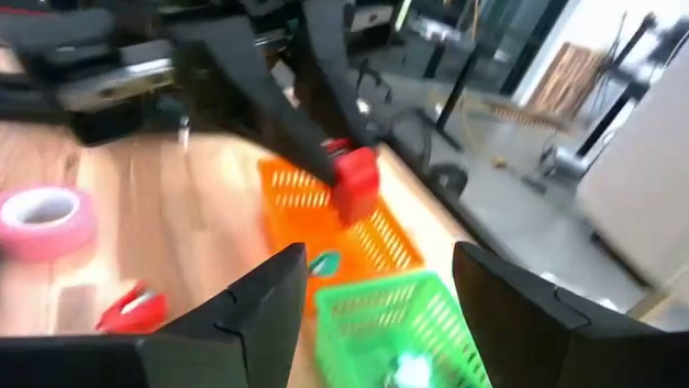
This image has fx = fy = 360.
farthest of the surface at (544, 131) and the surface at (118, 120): the surface at (544, 131)
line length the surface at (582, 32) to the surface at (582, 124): 3 feet
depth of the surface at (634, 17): 12 feet
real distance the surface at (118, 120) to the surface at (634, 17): 16 feet
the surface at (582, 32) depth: 13 feet
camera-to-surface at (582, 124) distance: 14 feet
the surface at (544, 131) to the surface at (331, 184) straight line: 16 feet
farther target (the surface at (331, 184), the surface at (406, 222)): the surface at (406, 222)
